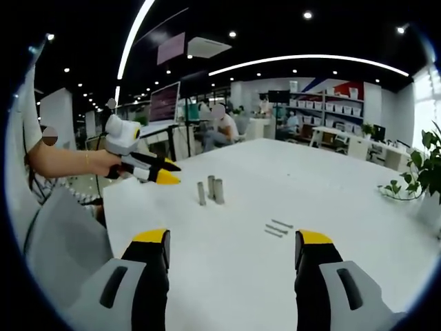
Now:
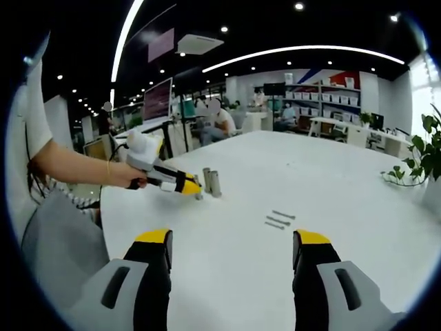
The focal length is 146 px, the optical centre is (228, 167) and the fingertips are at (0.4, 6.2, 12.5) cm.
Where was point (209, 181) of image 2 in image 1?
[213, 188]
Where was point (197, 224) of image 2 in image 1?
[199, 228]
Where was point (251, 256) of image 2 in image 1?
[251, 261]
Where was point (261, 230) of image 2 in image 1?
[261, 238]
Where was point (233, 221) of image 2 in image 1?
[235, 227]
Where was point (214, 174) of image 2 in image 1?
[219, 182]
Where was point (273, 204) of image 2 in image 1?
[273, 213]
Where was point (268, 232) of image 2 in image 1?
[268, 240]
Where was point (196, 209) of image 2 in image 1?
[199, 214]
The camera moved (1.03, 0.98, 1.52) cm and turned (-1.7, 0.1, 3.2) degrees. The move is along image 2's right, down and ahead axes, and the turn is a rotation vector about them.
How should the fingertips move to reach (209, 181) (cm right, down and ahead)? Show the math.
Match in image 1: (213, 188)
Lens distortion: small
With the camera's turn undone = (213, 188) rotated by (1.7, -0.1, -3.2) degrees = (214, 184)
Parallax in x = 214 - 209 = 5 px, too small to triangulate
Estimated depth ≈ 36.9 cm
Right of the camera ≈ -4.6 cm
Down from the camera ≈ 3.5 cm
Offset = (right, down, depth) - fingertips = (-4.6, 3.5, 36.9) - (0.4, 6.2, 12.5) = (-5.0, -2.7, 24.4) cm
Between the fingers? no
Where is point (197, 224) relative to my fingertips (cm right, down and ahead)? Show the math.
Match in image 1: (199, 228)
Lens distortion: small
With the camera's turn undone = (199, 228) rotated by (1.7, -0.1, -3.2) degrees = (202, 224)
Parallax in x = 202 - 197 = 5 px, too small to triangulate
Estimated depth ≈ 27.2 cm
Right of the camera ≈ -6.1 cm
Down from the camera ≈ 11.3 cm
Offset = (right, down, depth) - fingertips = (-6.1, 11.3, 27.2) - (0.4, 6.2, 12.5) = (-6.5, 5.1, 14.7) cm
Between the fingers? no
